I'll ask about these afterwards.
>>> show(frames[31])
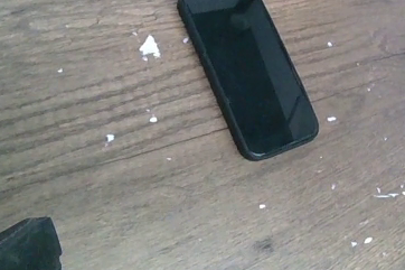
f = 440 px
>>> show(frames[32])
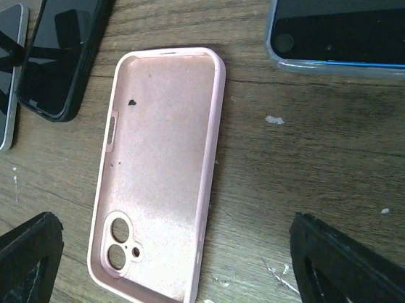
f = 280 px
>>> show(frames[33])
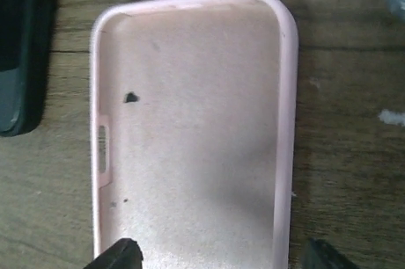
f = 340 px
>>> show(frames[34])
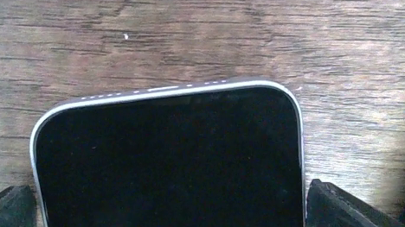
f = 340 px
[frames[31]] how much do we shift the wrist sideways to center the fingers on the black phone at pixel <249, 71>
Probably 1.0 centimetres to the left.
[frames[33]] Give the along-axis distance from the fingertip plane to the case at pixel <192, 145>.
4.2 centimetres ahead.
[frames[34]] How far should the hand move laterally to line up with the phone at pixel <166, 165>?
0.1 centimetres to the left to line up with the phone at pixel <166, 165>.
